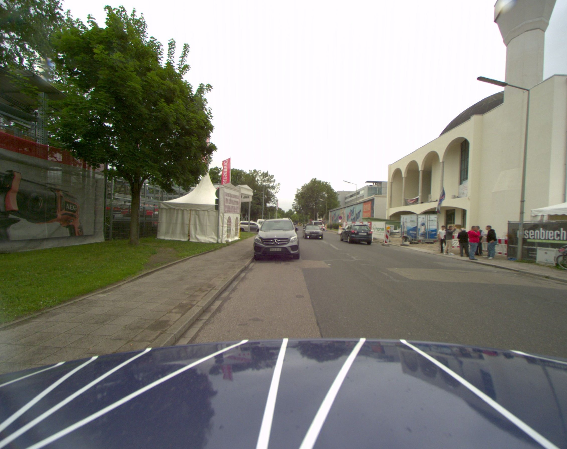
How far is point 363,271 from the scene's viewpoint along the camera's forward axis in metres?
7.69

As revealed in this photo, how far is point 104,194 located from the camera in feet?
36.2

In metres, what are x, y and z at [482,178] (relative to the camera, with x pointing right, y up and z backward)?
(17.78, 4.15, -20.23)

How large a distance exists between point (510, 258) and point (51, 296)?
681 inches

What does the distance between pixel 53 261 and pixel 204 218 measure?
7.29 metres

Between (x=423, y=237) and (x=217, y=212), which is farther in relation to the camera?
(x=423, y=237)

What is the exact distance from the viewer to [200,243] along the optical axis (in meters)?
13.5

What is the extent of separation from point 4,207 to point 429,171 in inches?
1783

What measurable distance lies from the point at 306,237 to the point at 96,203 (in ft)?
50.5

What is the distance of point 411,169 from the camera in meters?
37.3

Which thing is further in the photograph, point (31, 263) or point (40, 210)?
point (40, 210)

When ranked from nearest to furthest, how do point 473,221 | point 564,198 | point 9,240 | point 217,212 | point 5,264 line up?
point 5,264
point 9,240
point 217,212
point 564,198
point 473,221

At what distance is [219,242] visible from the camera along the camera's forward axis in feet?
45.0

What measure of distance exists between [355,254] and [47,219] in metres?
12.9

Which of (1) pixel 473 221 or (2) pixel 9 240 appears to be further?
(1) pixel 473 221

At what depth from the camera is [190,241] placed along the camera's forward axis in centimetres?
1379

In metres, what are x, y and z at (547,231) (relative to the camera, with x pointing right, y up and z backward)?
(11.72, -0.30, -9.98)

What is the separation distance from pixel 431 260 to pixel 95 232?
16.0 meters

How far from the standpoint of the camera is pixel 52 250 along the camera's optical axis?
8.75 meters

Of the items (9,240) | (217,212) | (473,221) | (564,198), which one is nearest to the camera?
(9,240)

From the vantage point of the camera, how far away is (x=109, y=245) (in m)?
10.9

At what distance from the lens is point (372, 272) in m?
7.56

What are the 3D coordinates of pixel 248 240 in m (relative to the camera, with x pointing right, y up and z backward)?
(-2.83, -1.32, -18.55)
